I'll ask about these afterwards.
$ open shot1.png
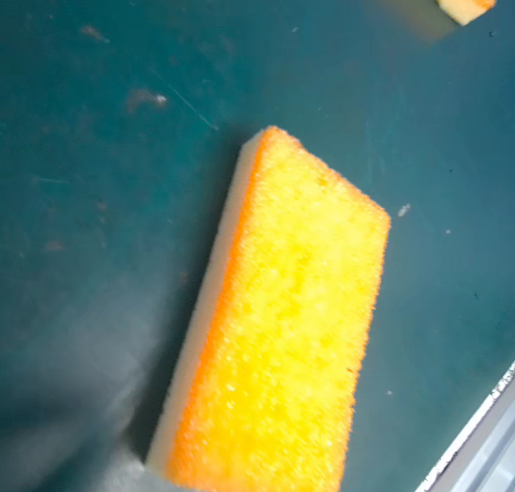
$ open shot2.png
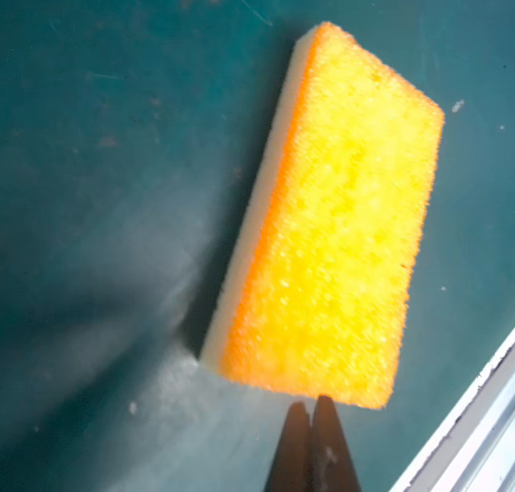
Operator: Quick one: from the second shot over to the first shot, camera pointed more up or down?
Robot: up
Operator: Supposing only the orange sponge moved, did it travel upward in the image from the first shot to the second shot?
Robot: yes
